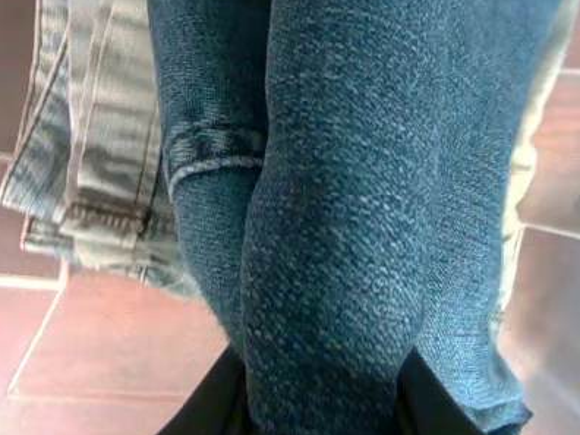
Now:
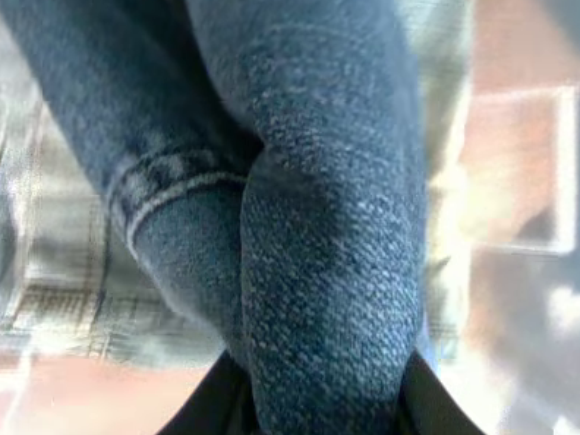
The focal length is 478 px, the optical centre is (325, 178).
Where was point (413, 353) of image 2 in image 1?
on the gripper
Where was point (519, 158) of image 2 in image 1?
out of view
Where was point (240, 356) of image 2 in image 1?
on the gripper
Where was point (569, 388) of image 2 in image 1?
out of view
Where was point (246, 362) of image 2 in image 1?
on the gripper
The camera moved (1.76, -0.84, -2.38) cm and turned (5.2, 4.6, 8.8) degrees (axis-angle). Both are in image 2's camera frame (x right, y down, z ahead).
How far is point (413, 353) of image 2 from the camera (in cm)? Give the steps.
In image 1: it moves with the camera, so can't triangulate
Depth: about 7.6 cm
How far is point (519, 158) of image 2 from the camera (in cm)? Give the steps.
In image 1: out of view, so can't triangulate
Depth: about 36.2 cm
